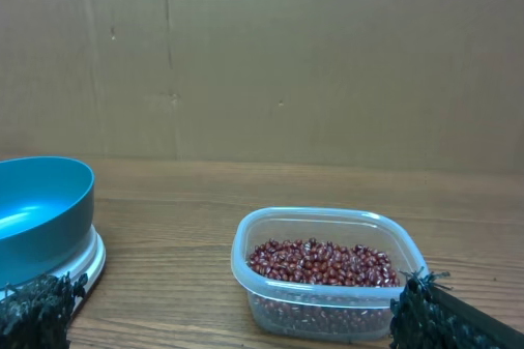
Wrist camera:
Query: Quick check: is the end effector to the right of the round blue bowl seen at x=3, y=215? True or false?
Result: True.
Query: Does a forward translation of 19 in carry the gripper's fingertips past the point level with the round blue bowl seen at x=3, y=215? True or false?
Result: True.
